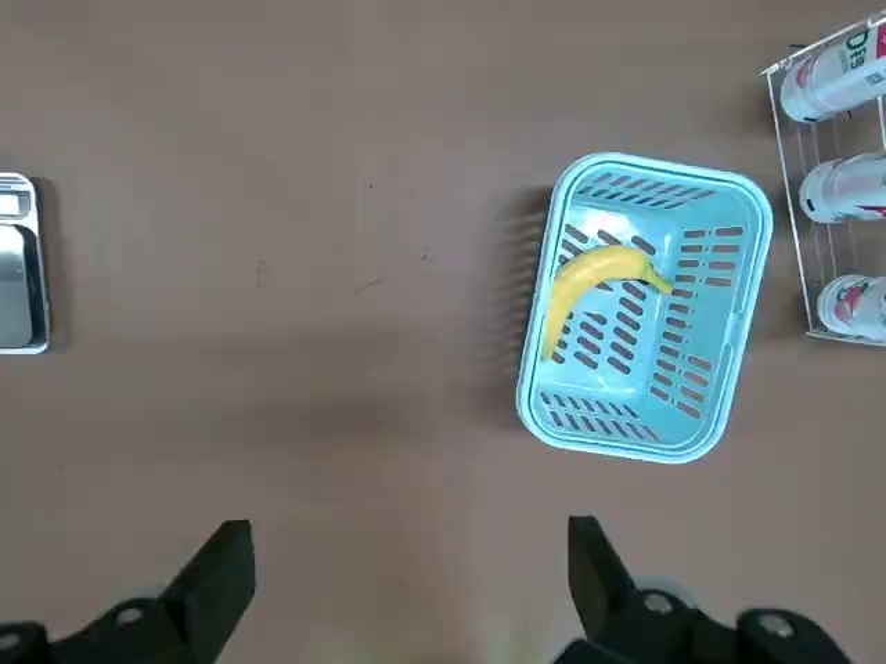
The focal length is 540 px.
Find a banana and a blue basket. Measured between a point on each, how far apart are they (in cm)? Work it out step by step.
Banana: at (575, 277), depth ≈ 59.9 cm
Blue basket: at (640, 436), depth ≈ 54.6 cm
Gap across the image ≈ 17.7 cm
Depth gap = 59.9 - 54.6 = 5.3 cm
Distance = √(gap across the image² + depth gap²) = √(17.7² + 5.3²) = 18.5 cm
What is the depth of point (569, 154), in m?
0.61
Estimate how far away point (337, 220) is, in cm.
62.3
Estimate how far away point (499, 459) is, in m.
0.66
